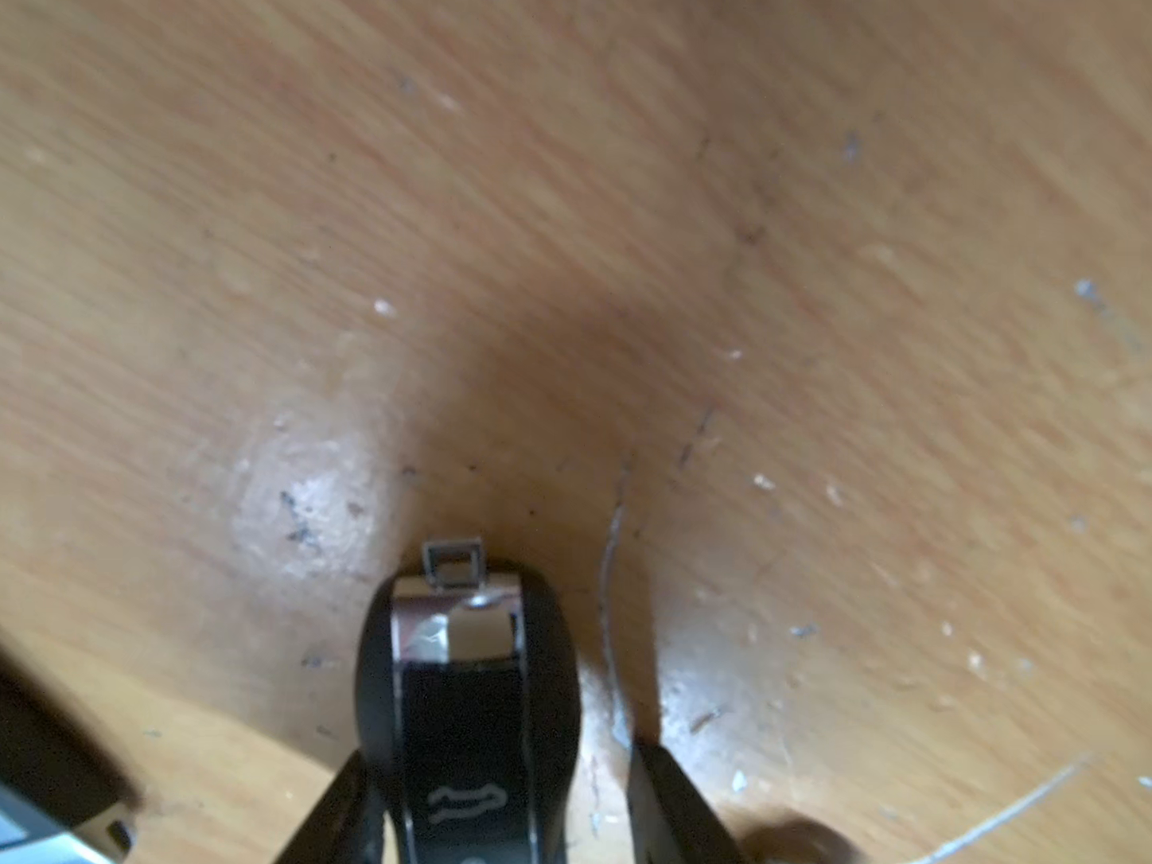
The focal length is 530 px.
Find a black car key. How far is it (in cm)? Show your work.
Pixel: (465, 660)
Edges: (360, 741), (577, 741)
Span in pixels = 577 - 360 = 217 px
True span ≈ 3.1 cm
Depth = focal length × true span / span in pixels = 530 × 3.1 / 217 = 7.6 cm
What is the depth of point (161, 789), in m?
0.098
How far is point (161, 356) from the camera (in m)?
0.071
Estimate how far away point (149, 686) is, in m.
0.090
